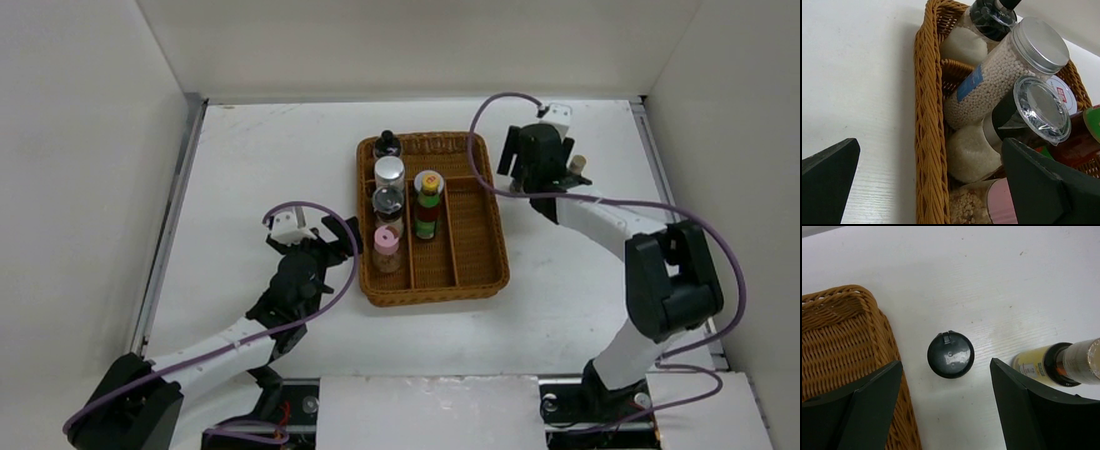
Query: Find which of the pink-capped jar @ [1003, 206] and point [910, 142] lies farther from the camera.
Result: Point [910, 142].
Query: Please compute the straight-line distance between the pink-capped jar @ [1003, 206] and point [887, 81]. [meters]
Result: 0.207 m.
Query: Who is nearer to the camera, point [1054, 221] or point [830, 151]?
Result: Point [1054, 221].
Query: Point [1085, 133]: less than 0.15 m from camera? Yes or no?
Result: No.
Query: Need depth of point [917, 51] from the camera. [meters]
Result: 0.349 m.
Query: Quick sanity check: point [930, 211] more than 0.3 m out from the camera? Yes or no?
Result: No.
